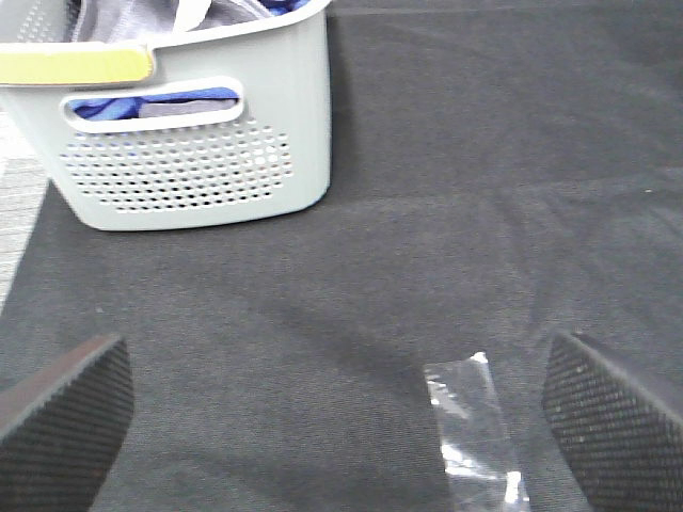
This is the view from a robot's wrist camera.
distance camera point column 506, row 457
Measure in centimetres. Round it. roughly 34 cm
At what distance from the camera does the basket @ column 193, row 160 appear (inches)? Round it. roughly 16 in
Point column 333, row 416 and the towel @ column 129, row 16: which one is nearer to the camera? point column 333, row 416
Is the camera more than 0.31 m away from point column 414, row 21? yes
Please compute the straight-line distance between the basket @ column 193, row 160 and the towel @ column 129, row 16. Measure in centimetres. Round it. roughly 17 cm
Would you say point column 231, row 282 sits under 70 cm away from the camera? yes
